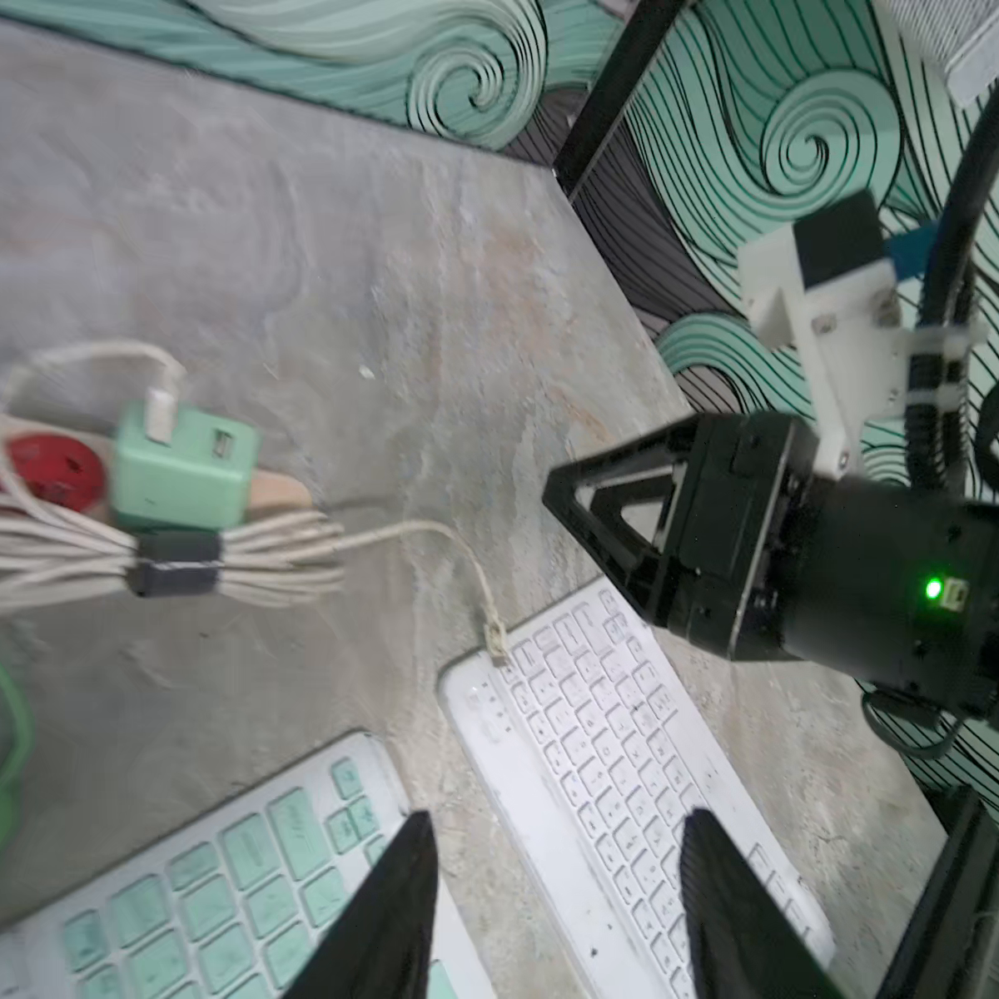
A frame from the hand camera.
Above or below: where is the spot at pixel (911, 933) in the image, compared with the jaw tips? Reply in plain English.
In the image, the spot at pixel (911, 933) is below the jaw tips.
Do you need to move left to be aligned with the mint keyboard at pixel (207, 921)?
yes
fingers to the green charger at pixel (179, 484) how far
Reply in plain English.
Measured from the fingertips, the green charger at pixel (179, 484) is 17.1 centimeters away.
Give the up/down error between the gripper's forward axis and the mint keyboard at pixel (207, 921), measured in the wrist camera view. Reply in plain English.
The TCP, moving up or down in the tool frame to center on the mint keyboard at pixel (207, 921), needs to go 12.1 centimeters down.
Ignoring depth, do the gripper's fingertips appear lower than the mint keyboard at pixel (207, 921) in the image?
No.
